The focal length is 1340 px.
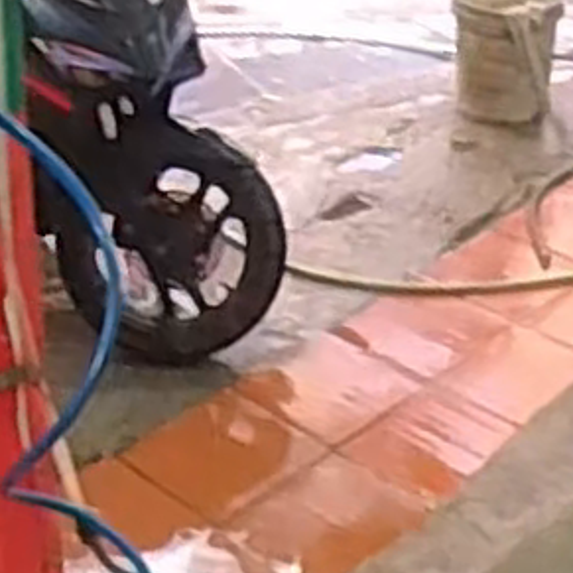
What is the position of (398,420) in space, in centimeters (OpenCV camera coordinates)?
(22.4, 26.6, 271.6)

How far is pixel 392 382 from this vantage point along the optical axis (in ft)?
9.183

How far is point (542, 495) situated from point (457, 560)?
0.231 meters

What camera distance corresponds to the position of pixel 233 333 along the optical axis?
2822mm

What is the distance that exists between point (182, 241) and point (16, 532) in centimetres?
138.8

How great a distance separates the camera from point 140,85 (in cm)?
263.9

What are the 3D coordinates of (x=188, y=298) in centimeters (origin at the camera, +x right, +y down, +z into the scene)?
(-20.6, 2.4, 280.2)

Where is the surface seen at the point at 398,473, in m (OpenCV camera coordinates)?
(0.216, 0.360, 2.633)

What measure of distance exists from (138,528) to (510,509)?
0.723 metres

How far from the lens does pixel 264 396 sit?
9.472ft

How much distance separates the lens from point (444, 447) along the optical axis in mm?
2708

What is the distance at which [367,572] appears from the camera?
7.392 feet

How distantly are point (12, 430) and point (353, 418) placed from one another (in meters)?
1.439

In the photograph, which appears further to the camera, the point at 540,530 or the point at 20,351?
the point at 540,530

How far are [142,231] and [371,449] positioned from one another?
0.647 m

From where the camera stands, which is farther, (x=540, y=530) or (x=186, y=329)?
(x=186, y=329)

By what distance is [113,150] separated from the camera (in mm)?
2718

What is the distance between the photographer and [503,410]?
291.0 centimetres

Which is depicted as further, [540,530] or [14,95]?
[540,530]

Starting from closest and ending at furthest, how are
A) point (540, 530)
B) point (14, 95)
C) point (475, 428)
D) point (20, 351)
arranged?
point (14, 95), point (20, 351), point (540, 530), point (475, 428)

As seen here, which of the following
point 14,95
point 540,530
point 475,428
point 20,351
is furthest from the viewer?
point 475,428

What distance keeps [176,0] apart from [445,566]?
1133mm

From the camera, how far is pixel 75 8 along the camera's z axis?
102.02 inches
